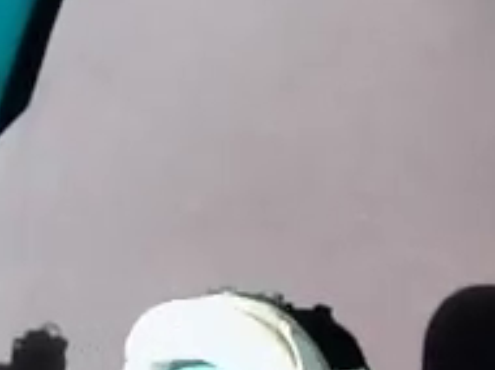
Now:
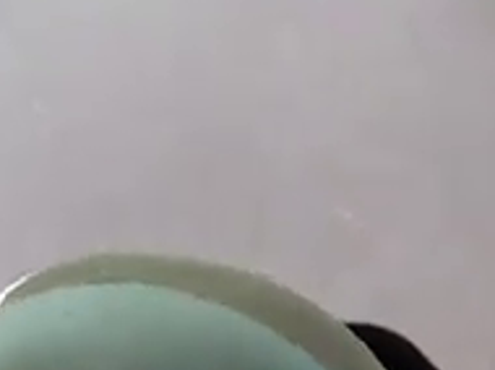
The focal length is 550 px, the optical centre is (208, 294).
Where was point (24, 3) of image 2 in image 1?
[134, 57]
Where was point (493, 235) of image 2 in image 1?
[468, 221]
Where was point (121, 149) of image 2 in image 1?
[216, 176]
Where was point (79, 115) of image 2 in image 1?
[186, 152]
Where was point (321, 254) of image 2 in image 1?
[344, 241]
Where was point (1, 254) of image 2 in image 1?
[145, 252]
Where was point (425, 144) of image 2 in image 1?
[424, 154]
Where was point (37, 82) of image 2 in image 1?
[154, 126]
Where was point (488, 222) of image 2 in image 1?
[465, 211]
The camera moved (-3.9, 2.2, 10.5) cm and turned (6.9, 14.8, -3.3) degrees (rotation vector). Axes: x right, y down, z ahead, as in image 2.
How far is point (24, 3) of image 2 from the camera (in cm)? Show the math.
In image 1: (134, 57)
Lens distortion: too large to triangulate
Depth ≈ 24.3 cm
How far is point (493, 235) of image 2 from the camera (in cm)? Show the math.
In image 1: (468, 221)
Lens distortion: too large to triangulate
Depth ≈ 17.8 cm
